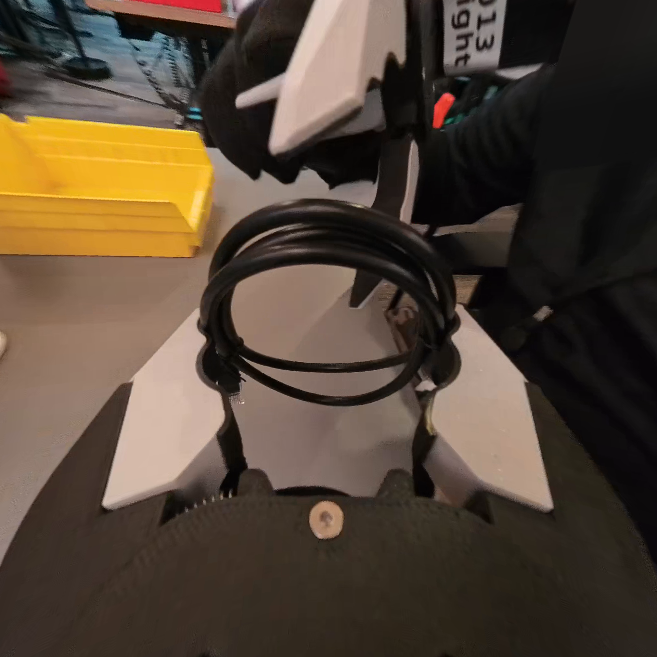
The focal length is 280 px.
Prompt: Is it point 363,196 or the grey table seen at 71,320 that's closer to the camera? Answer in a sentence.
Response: Between point 363,196 and the grey table seen at 71,320, the one that comes first in depth is point 363,196.

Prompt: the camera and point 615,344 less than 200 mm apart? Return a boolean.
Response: false

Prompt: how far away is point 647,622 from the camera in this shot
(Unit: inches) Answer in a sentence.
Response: The z-distance from the camera to point 647,622 is 1.6 in.

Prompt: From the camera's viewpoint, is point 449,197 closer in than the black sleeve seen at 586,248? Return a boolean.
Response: false

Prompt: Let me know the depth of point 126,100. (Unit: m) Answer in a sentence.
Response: Looking through the camera, point 126,100 is about 2.438 m away.

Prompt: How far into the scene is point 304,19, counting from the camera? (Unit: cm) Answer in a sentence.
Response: Point 304,19 lies at roughly 9.2 cm from the camera.

